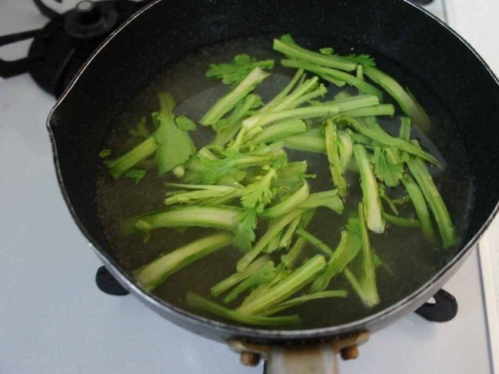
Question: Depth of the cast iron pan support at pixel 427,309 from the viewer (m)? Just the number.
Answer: 0.401

